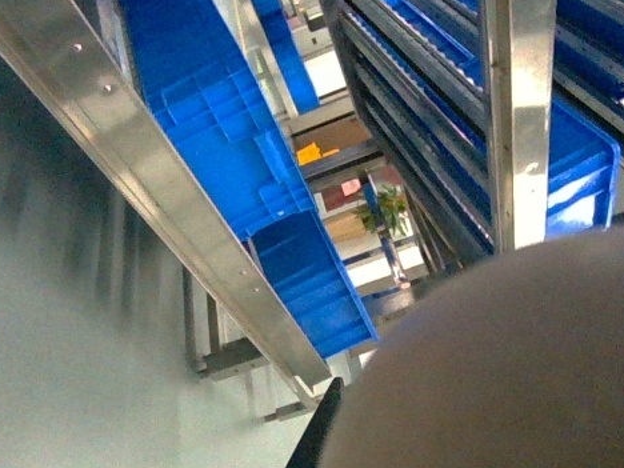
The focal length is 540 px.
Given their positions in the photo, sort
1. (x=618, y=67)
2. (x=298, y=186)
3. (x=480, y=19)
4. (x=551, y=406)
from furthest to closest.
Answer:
1. (x=618, y=67)
2. (x=298, y=186)
3. (x=480, y=19)
4. (x=551, y=406)

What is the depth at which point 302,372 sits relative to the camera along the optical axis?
123.2 centimetres

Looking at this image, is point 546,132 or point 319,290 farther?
point 319,290

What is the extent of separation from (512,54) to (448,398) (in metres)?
0.747

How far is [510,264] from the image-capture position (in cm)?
7.7

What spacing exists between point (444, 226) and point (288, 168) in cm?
63.0

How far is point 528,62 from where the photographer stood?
0.736 meters

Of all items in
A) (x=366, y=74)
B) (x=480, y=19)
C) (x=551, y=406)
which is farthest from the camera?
(x=366, y=74)

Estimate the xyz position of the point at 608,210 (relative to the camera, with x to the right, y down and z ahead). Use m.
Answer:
(0.580, -0.047, 1.022)

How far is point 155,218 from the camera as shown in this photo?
2.651 feet

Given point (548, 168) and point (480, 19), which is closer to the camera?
point (480, 19)

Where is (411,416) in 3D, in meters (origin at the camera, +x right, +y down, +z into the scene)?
(0.013, 0.024, 0.068)

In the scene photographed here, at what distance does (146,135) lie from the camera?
71.7cm

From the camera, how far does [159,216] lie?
2.647 feet

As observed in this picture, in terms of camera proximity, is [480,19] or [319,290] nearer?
[480,19]

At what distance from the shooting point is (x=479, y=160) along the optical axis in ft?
3.417

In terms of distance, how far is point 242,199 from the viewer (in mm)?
907

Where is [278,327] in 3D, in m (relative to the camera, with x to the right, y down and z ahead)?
(-0.069, 0.194, 1.092)

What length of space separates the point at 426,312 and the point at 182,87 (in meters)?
0.758

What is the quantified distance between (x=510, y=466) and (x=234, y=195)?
2.814 feet

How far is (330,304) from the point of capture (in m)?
1.133

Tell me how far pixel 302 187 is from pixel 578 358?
0.873 m

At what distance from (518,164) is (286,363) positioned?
65.3 cm
